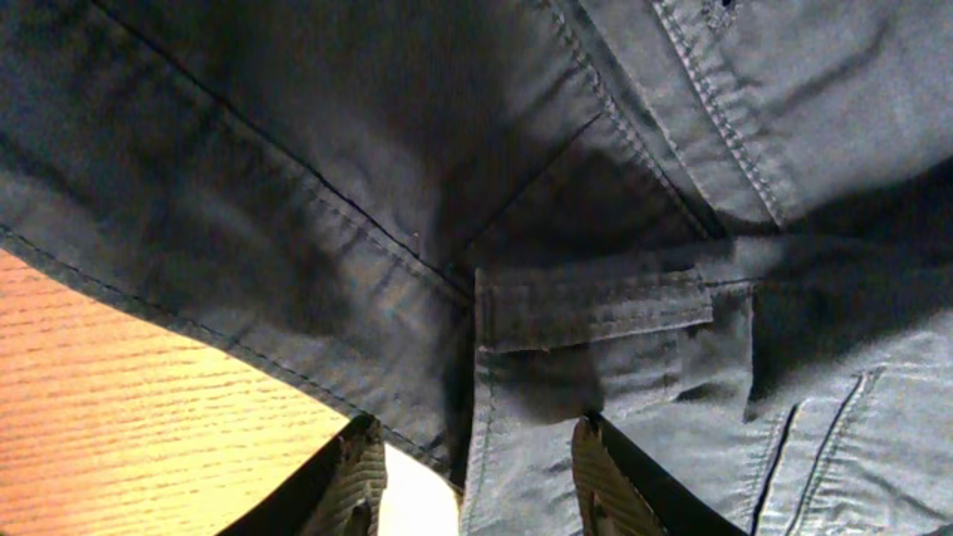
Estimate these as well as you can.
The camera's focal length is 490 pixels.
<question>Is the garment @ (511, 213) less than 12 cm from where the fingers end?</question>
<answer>yes</answer>
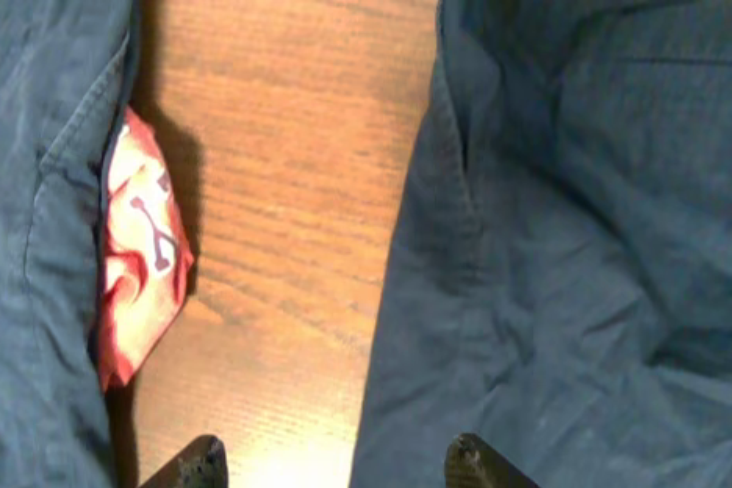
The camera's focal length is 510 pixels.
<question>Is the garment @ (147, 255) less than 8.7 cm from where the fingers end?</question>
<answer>no</answer>
